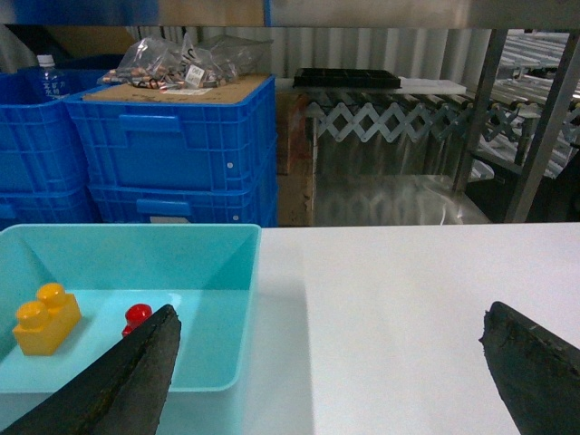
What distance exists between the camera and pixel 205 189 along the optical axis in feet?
2.221

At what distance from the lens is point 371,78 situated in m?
1.585

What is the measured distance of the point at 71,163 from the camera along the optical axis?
0.660 metres

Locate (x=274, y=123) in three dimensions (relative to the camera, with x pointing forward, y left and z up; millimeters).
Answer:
(950, 53, 268)

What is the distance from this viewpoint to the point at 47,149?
623mm

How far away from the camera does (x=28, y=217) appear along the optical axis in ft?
2.234

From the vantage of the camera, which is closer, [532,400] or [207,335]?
[532,400]

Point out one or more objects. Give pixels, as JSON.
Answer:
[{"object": "block", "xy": [137, 316]}]

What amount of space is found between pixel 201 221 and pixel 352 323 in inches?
14.73

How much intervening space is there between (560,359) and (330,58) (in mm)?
2090

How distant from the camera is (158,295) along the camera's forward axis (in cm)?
48.3

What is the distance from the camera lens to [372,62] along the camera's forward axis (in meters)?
2.011

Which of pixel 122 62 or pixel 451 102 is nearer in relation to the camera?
pixel 122 62

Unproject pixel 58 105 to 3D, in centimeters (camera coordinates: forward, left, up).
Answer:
(61.6, 39.9, 20.5)

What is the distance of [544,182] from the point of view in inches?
45.75

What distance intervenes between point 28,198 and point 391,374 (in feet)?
2.234

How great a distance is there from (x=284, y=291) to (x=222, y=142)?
0.286 meters

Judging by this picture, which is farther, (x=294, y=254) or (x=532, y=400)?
(x=294, y=254)
